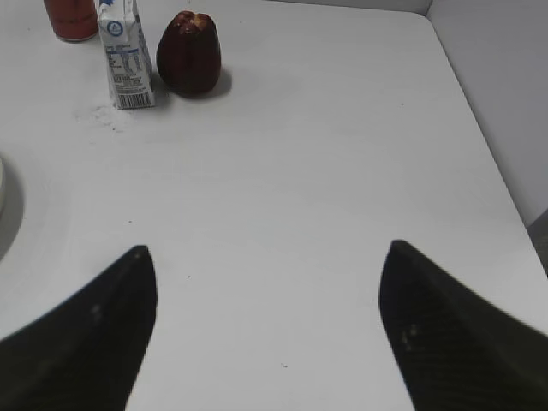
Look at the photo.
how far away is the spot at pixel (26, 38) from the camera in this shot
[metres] 0.551 m
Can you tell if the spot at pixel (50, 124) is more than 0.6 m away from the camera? no
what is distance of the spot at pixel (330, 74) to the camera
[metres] 0.528 m
